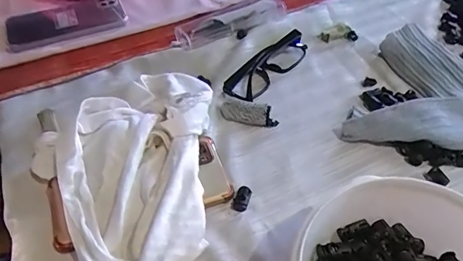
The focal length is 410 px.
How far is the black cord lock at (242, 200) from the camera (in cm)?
39.0
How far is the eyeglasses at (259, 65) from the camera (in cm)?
50.5
